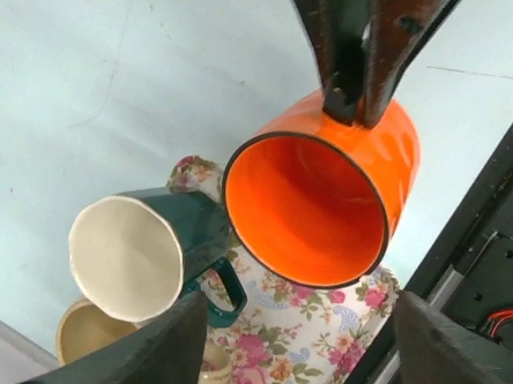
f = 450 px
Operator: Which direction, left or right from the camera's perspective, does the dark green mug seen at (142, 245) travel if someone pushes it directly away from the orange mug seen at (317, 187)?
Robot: Left.
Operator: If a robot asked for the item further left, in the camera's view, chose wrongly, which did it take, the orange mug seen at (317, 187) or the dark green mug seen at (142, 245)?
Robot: The orange mug.
